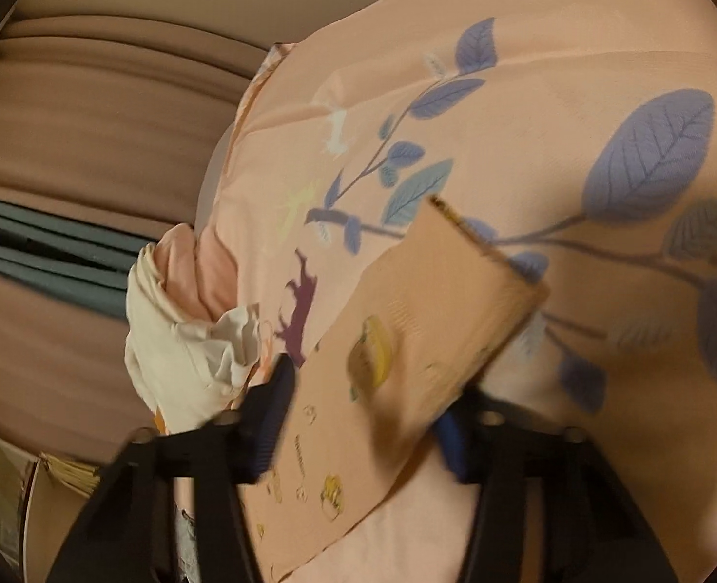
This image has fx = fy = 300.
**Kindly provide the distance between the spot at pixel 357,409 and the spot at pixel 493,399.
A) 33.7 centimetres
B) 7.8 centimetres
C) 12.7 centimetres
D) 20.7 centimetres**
B

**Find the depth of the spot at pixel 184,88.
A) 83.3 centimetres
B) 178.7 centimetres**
A

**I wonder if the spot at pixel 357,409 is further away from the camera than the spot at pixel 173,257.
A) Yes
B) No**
B

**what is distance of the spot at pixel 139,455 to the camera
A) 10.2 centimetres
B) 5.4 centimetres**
B

